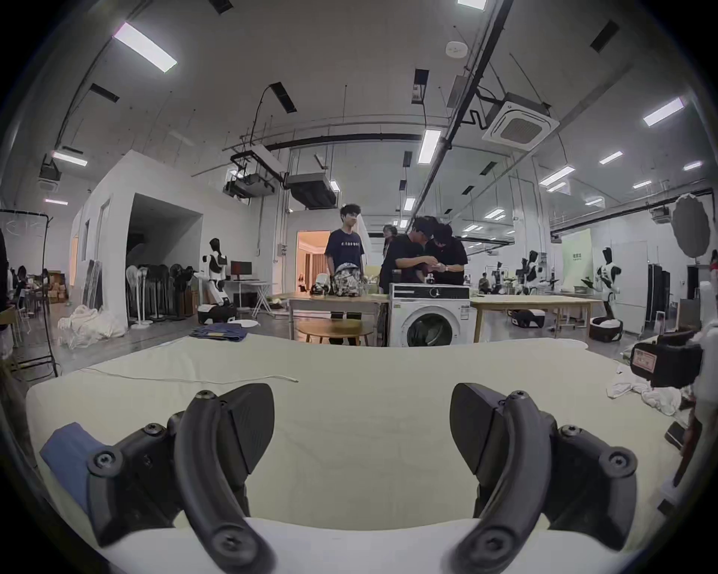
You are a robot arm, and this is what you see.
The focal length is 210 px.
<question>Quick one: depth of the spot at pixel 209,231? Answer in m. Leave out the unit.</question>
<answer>4.20</answer>
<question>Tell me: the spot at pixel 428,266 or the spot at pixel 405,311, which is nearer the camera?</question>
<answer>spot at pixel 405,311</answer>
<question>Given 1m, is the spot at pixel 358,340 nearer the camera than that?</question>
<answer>nope</answer>
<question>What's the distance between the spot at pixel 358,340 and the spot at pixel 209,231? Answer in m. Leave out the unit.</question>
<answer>4.69</answer>
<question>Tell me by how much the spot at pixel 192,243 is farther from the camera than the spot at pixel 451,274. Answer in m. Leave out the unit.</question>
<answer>1.92</answer>
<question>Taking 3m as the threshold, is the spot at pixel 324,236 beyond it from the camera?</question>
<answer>yep</answer>
